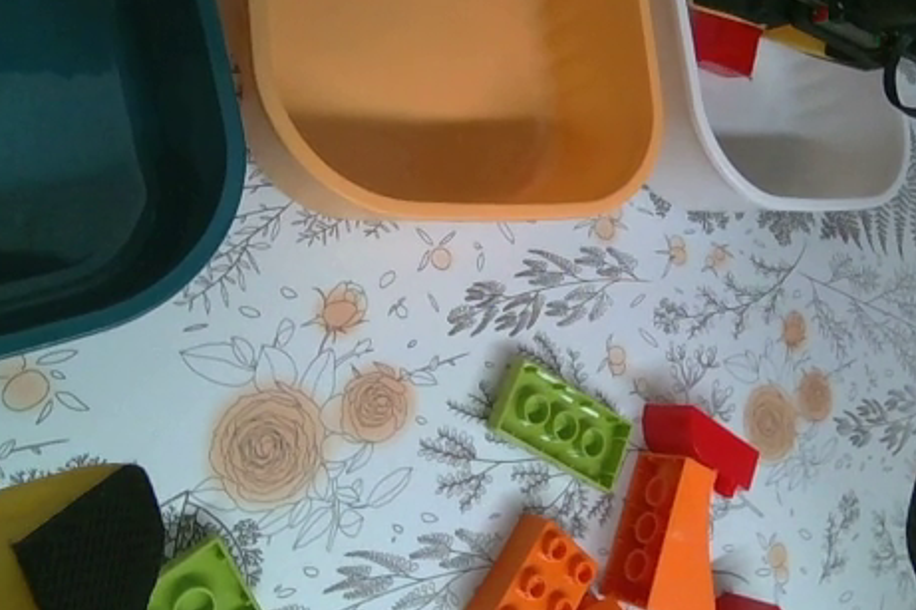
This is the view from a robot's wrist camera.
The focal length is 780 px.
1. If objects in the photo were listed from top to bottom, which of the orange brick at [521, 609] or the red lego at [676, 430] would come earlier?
The red lego.
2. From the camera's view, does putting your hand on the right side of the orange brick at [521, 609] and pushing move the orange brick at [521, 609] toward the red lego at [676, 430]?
No.
